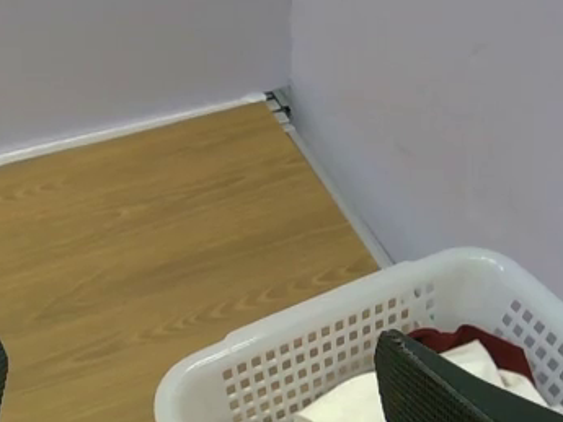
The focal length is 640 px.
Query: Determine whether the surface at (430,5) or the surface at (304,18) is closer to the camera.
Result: the surface at (430,5)
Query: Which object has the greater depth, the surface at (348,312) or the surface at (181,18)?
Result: the surface at (181,18)
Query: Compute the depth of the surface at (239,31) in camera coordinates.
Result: roughly 75.7 centimetres
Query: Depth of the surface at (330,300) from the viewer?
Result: roughly 42.2 centimetres
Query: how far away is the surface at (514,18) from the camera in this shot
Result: roughly 43.7 centimetres
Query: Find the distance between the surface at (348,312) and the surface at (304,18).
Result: roughly 42.1 centimetres
